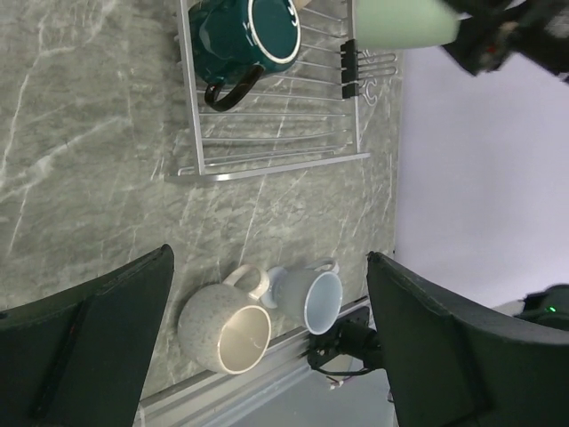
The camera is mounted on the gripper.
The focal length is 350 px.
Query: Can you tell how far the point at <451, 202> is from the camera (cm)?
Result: 80.6
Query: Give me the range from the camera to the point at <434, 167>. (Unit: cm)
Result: 82.3
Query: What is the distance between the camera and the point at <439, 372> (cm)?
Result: 8.0
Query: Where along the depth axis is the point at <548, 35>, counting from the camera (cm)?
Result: 33.2
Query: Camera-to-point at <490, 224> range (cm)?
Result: 75.7
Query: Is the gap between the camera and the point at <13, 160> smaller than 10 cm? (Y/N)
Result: N.
